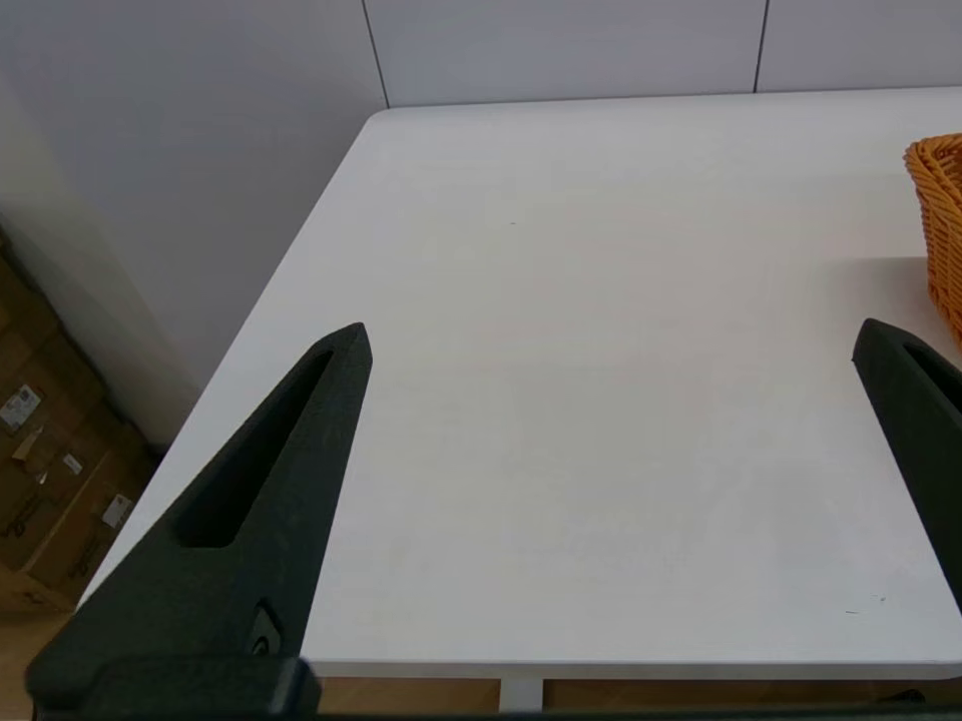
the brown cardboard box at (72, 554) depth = 40.7 inches
